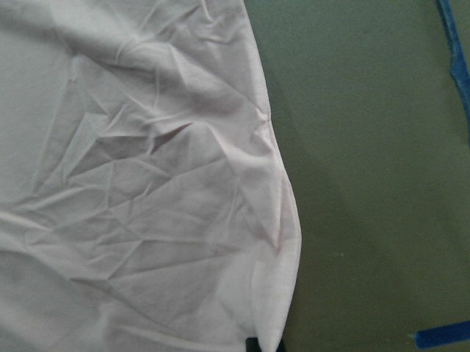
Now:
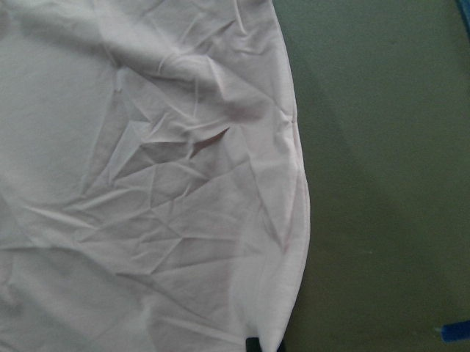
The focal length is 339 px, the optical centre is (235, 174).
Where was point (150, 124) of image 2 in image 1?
[107, 116]
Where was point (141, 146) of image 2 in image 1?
[97, 140]
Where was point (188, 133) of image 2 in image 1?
[148, 127]
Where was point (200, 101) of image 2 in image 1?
[161, 92]
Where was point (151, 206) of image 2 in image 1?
[109, 206]
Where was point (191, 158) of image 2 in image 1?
[152, 153]
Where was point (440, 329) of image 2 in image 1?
[414, 335]
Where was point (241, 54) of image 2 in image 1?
[207, 43]
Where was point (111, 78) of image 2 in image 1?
[66, 66]
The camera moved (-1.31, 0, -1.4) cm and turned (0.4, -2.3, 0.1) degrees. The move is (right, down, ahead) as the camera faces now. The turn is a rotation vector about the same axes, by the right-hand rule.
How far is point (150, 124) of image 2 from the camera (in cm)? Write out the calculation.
Same point in image 1: (107, 116)
Lens distortion: small
With the camera's turn undone = (107, 116) rotated by (-0.4, 2.3, -0.1) degrees = (122, 119)
Shift in x = 122 − 150 = -28 px
Pixels from centre = 122 − 235 = -113 px
Depth = (focal length × move right − pixels from centre × move ahead) ÷ shift = (339 × (-1.31) − (-113) × (-1.4)) ÷ (-28) = (-444.09 − 158.2) ÷ (-28) = -602.29 ÷ (-28) = 21.5 cm
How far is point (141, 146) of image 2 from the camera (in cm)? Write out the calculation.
Same point in image 1: (97, 140)
Lens distortion: small
With the camera's turn undone = (97, 140) rotated by (-0.4, 2.3, -0.1) degrees = (113, 143)
Shift in x = 113 − 141 = -28 px
Pixels from centre = 113 − 235 = -122 px
Depth = (focal length × move right − pixels from centre × move ahead) ÷ shift = (339 × (-1.31) − (-122) × (-1.4)) ÷ (-28) = (-444.09 − 170.8) ÷ (-28) = -614.89 ÷ (-28) = 22.0 cm
